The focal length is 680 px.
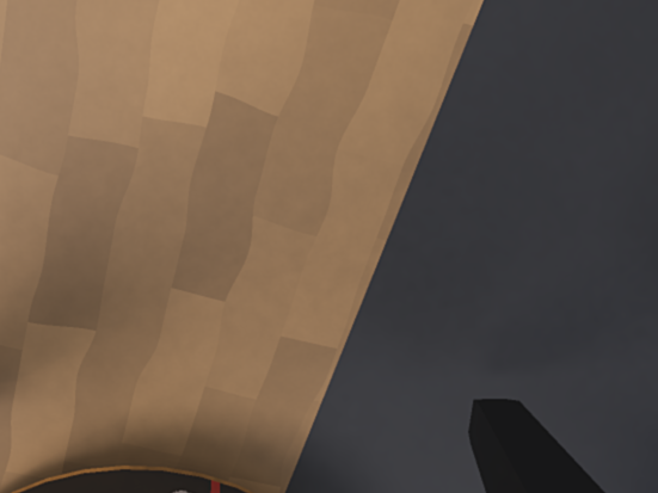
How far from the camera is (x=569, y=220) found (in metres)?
0.12

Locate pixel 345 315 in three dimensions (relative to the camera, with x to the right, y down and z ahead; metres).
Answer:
(0.003, 0.012, 0.122)

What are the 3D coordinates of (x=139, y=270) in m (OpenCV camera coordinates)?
(-0.032, 0.004, 0.113)

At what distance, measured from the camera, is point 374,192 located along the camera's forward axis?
112mm

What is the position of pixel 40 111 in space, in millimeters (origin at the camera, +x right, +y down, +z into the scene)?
(-43, -20, 99)

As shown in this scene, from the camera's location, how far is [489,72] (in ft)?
0.35

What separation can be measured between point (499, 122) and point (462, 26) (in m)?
0.02

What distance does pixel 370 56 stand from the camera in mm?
102

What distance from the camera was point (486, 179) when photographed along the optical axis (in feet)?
0.38

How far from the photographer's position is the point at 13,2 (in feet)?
0.30

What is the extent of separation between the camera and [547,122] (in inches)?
4.38

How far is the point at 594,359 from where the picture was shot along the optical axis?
0.13 meters

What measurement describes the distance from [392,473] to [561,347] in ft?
0.14

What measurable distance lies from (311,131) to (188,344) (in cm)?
4.4

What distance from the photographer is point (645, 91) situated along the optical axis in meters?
0.11
